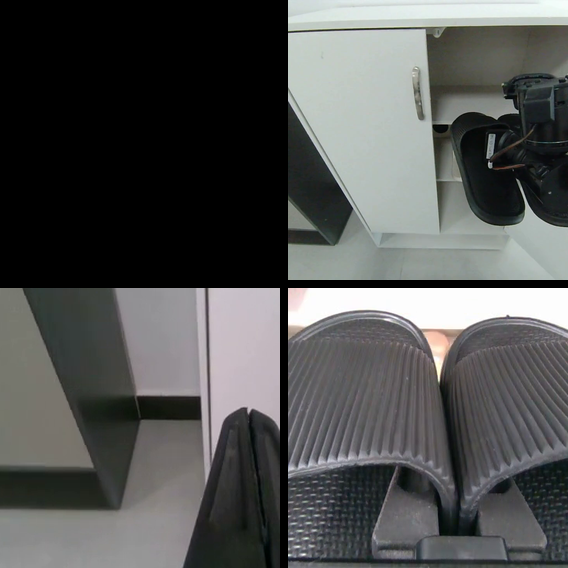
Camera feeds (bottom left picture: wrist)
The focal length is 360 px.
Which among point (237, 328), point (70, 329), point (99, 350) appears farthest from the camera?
point (99, 350)

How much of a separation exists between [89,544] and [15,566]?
0.418ft

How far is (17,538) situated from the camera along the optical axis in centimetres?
73.0

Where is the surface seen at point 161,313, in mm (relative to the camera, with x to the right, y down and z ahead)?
(41, -215, 695)

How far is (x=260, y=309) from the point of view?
0.37 metres

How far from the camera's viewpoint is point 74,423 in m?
0.55

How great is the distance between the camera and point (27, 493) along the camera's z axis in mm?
752

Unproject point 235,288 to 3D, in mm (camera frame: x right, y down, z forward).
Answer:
(96, -142, 359)

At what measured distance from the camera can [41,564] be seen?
2.251 feet

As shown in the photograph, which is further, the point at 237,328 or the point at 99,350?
the point at 99,350

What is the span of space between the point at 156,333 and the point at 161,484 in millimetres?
304

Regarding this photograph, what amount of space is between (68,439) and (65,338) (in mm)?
159

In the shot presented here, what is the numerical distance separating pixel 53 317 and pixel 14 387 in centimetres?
11.4

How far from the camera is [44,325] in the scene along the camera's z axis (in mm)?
439

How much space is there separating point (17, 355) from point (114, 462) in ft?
0.92

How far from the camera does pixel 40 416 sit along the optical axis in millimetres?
551

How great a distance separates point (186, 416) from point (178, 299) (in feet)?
0.94

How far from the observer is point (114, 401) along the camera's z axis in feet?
2.25

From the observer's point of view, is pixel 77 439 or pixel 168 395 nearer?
pixel 77 439

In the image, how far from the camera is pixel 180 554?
2.114ft

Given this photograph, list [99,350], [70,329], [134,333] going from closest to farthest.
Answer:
[70,329]
[99,350]
[134,333]

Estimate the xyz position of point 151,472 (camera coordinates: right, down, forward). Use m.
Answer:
(0.025, 0.094, 0.784)

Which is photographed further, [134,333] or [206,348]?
[134,333]
